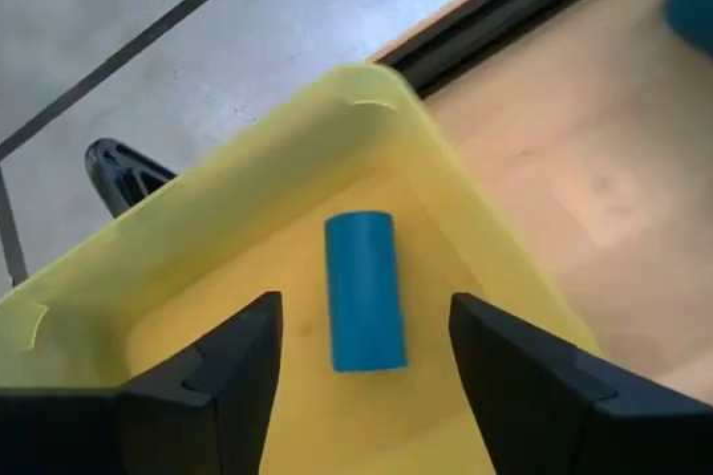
Question: The smooth blue wooden cylinder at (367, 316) won't move. To reach it, does the yellow bin at (345, 151) go up or down in the image?
Answer: down

Question: Compared with 1 centimetre, is the smooth blue wooden cylinder narrower? Answer yes or no.
Answer: No.

